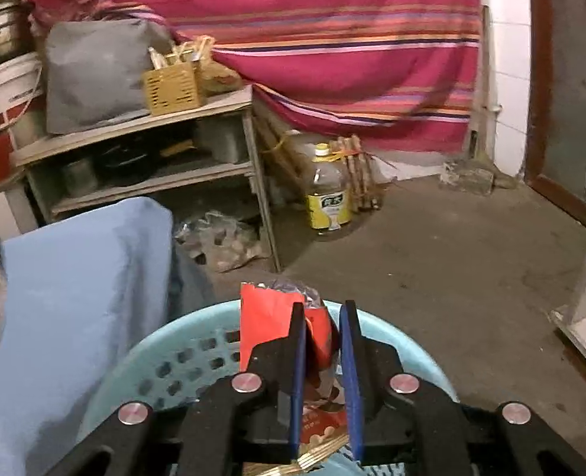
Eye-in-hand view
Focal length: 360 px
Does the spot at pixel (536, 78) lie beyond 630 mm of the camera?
Yes
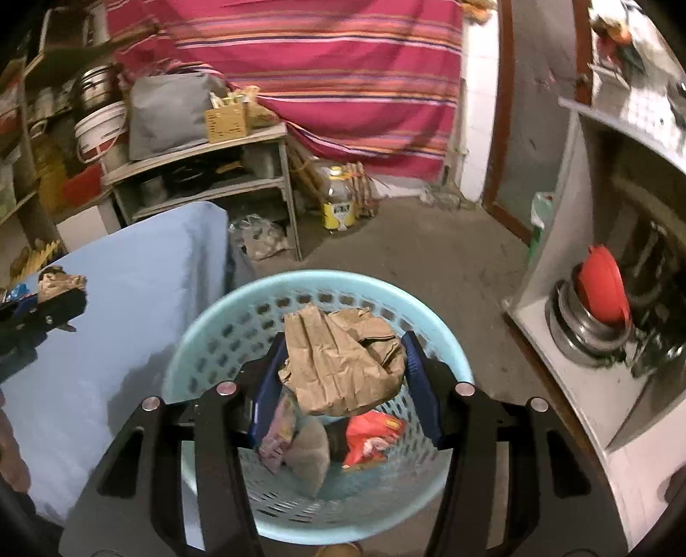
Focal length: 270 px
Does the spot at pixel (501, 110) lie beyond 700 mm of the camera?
Yes
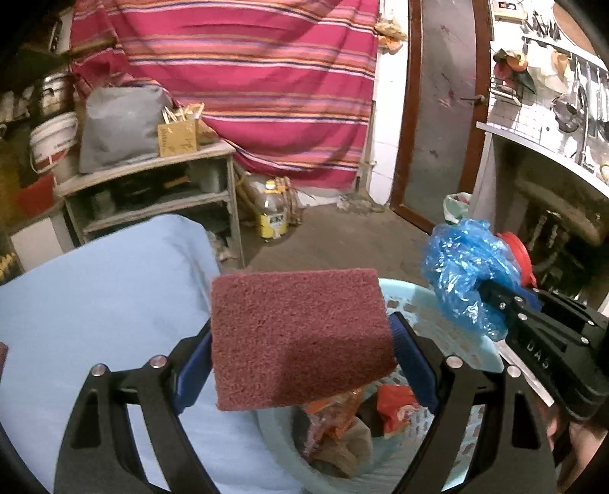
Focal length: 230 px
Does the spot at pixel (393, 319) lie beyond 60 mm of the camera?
Yes
